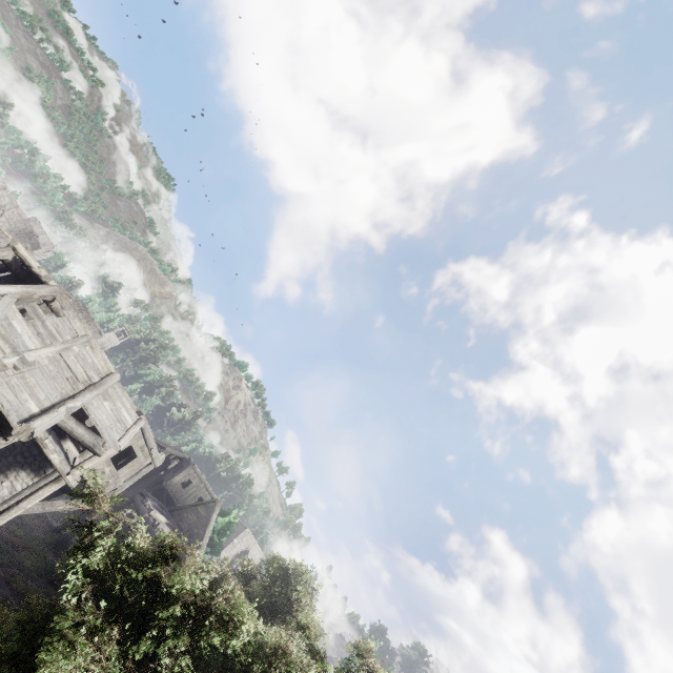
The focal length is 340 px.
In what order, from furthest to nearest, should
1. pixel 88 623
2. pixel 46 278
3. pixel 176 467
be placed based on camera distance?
1. pixel 176 467
2. pixel 46 278
3. pixel 88 623

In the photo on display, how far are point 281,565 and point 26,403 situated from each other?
12.3m

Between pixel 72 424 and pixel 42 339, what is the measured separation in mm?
3421

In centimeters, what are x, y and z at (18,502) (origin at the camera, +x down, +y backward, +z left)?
(596, -1210, 1144)

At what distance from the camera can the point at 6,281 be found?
17359 millimetres

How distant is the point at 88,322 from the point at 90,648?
43.9 m

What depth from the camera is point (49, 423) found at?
10.8 metres

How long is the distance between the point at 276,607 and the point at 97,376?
41.0ft

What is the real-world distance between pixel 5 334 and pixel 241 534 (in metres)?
49.4

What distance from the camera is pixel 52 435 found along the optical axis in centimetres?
1342

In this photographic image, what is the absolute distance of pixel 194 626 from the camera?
7387 mm

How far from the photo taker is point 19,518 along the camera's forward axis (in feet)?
72.5

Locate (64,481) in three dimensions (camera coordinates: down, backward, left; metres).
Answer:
(5.52, -12.84, 10.38)

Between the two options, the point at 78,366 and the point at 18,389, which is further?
the point at 78,366

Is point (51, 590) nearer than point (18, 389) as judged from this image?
No

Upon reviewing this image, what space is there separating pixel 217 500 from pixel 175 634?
19.9 metres

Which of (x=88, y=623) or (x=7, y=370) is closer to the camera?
(x=88, y=623)

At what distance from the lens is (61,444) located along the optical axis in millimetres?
14312

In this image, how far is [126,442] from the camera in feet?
47.5

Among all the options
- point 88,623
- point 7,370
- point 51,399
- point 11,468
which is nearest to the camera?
point 88,623

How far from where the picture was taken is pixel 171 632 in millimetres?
7008

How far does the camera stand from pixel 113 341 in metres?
76.7

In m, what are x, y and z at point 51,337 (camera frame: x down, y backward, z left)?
(0.02, -13.14, 11.15)
